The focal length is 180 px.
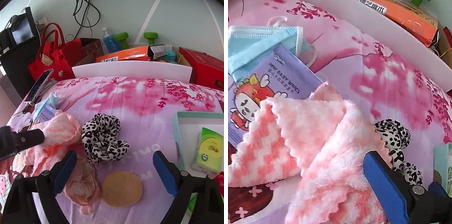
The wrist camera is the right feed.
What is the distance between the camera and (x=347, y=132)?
13.5 centimetres

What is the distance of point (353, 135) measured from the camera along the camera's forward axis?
0.443 ft

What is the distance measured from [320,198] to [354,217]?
1.26 inches

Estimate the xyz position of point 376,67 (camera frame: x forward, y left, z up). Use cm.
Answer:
(27.5, -6.0, 6.9)

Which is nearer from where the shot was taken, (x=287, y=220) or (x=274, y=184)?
(x=287, y=220)

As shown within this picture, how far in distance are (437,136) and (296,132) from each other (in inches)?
10.09

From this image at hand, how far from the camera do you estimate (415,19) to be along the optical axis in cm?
30.9

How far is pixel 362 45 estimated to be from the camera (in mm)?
283

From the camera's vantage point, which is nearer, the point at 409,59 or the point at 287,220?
the point at 287,220

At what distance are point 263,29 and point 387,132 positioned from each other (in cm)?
18.0

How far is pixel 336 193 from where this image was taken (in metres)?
0.124

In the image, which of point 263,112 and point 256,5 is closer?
point 263,112

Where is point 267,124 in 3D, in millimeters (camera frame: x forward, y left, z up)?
(140, 59, -11)

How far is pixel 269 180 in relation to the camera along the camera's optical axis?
138 mm

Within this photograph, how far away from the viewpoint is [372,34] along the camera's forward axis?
1.093ft

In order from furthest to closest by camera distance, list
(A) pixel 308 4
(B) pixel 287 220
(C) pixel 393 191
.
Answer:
(A) pixel 308 4, (B) pixel 287 220, (C) pixel 393 191

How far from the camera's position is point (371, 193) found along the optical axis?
13.2cm

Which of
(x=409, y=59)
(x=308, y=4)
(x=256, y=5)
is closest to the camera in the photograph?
(x=256, y=5)

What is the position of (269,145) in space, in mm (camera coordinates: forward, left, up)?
(142, 59, -30)

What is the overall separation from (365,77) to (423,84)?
0.152m

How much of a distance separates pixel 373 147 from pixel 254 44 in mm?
153

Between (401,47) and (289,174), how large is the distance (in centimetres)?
31.9

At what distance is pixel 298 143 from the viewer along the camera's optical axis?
0.143 meters
